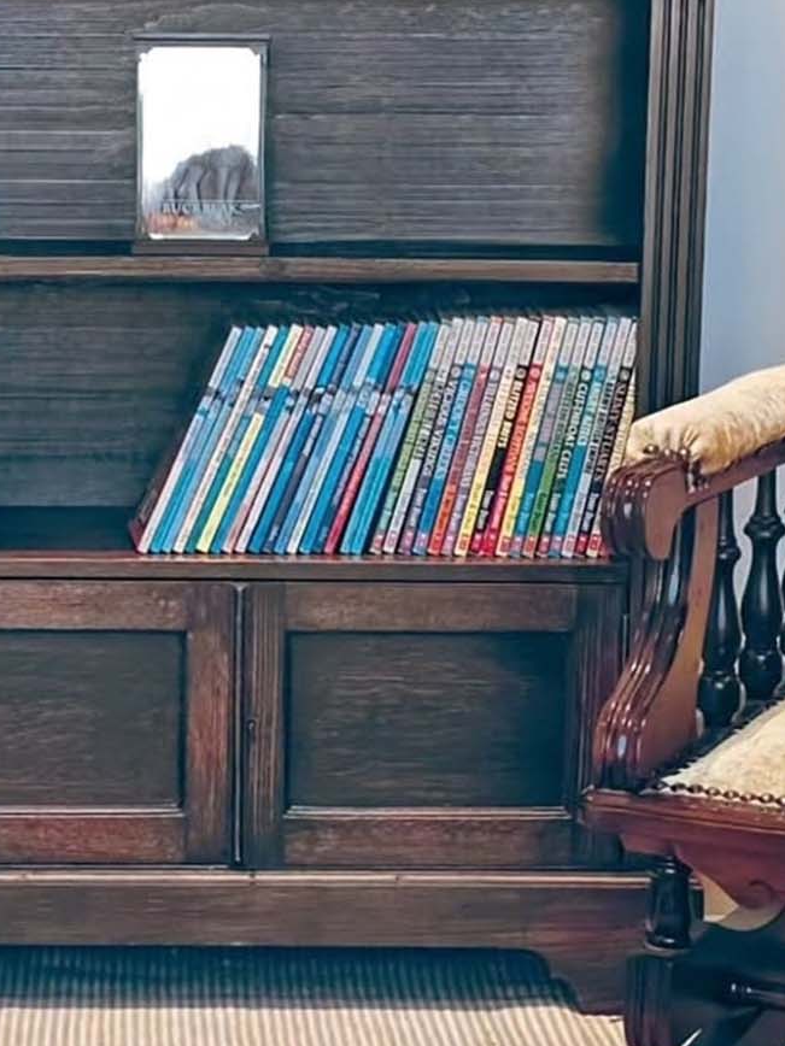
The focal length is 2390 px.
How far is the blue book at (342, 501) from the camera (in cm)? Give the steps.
Endpoints: (402, 333), (320, 550)
Physical span ≈ 22.2 cm
Span in pixels = √((402 − 320)² + (550 − 333)²) = 232 px
Depth = focal length × physical span / span in pixels = 2390 × 22.2 / 232 = 228.7 cm
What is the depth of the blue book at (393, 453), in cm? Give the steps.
Endpoints: (433, 321), (360, 556)
Physical span ≈ 23.5 cm
Span in pixels = √((433 − 360)² + (556 − 321)²) = 246 px
Depth = focal length × physical span / span in pixels = 2390 × 23.5 / 246 = 228.3 cm
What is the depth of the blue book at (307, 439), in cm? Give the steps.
Endpoints: (319, 323), (298, 554)
Physical span ≈ 22.3 cm
Span in pixels = √((319 − 298)² + (554 − 323)²) = 232 px
Depth = focal length × physical span / span in pixels = 2390 × 22.3 / 232 = 229.7 cm
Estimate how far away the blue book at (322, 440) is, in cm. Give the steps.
Endpoints: (347, 323), (292, 555)
Physical span ≈ 22.9 cm
Span in pixels = √((347 − 292)² + (555 − 323)²) = 238 px
Depth = focal length × physical span / span in pixels = 2390 × 22.9 / 238 = 230.0 cm
